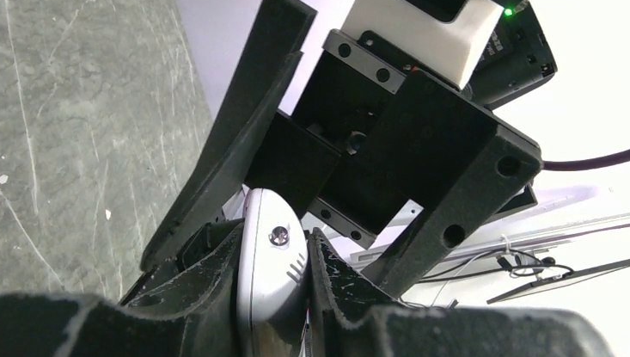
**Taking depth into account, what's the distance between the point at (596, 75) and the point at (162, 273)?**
roughly 89.1 cm

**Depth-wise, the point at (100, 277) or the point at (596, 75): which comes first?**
the point at (100, 277)

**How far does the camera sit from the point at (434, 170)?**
roughly 16.3 cm

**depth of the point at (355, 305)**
roughly 7.4 cm

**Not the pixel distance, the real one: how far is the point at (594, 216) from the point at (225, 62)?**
roughly 91.3 cm

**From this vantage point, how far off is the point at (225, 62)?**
roughly 73.4 cm

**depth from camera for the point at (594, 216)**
roughly 90.0 cm

